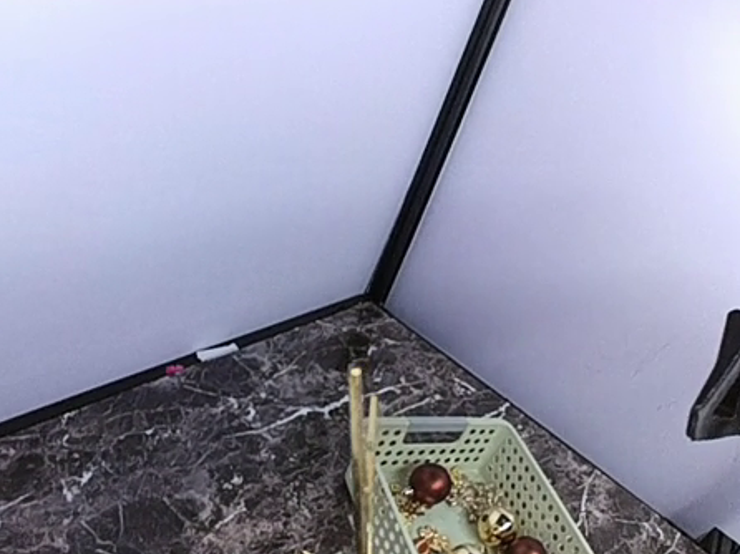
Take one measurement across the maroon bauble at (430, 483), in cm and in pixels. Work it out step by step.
Real size ~ 4.6 cm
Edge pixels: (411, 490), (451, 477)
Apparent size = sqrt((451 - 411)**2 + (490 - 477)**2) = 42 px
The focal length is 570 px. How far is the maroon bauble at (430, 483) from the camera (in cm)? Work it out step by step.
Distance = focal length * real size / apparent size = 570 * 4.6 / 42 = 62.4 cm
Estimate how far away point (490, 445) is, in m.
0.68
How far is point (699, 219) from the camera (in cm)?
68.4
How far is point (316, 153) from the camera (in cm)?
71.2
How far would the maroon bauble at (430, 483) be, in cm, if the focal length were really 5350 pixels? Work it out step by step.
Distance = focal length * real size / apparent size = 5350 * 4.6 / 42 = 586.0 cm
